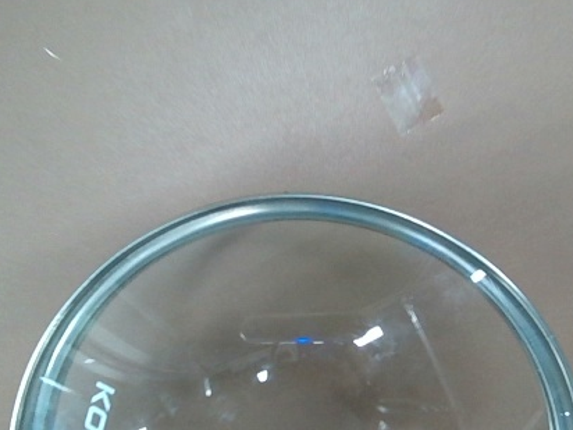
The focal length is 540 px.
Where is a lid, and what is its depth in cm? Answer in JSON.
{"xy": [316, 331], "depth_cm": 25.8}
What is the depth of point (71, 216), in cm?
24.6
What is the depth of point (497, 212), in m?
0.26
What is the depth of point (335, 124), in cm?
24.9
